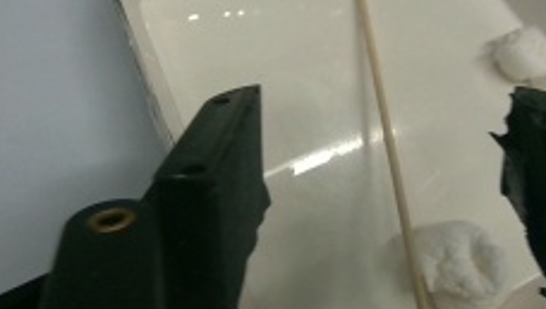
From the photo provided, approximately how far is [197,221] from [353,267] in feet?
0.226

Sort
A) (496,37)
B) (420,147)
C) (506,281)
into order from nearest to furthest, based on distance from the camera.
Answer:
1. (506,281)
2. (420,147)
3. (496,37)

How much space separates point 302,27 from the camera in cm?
17.0

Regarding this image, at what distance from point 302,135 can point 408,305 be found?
54mm

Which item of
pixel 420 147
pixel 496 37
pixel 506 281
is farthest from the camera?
pixel 496 37

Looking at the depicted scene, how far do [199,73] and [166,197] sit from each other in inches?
3.40

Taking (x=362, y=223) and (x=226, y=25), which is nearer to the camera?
(x=362, y=223)

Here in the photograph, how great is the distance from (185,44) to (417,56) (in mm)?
77

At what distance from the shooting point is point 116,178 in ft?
0.450

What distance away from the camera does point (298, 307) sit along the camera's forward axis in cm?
12.6

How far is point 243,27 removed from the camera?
0.545ft

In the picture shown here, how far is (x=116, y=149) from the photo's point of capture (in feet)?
0.463

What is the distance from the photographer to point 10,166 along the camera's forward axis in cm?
13.5

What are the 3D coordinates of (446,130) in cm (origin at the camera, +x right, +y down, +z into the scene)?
(5.5, -0.7, 15.9)

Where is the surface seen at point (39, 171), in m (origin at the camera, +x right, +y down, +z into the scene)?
(-0.056, 0.004, 0.136)

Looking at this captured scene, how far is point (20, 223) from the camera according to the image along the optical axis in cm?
12.9

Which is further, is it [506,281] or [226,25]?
[226,25]

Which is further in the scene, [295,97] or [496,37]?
[496,37]

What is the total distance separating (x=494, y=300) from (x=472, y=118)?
0.062 metres

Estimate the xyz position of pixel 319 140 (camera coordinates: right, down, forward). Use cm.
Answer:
(1.4, -0.4, 15.0)

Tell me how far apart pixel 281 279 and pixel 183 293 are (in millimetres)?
55

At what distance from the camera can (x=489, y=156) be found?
15.6cm

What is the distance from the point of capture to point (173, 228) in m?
0.076
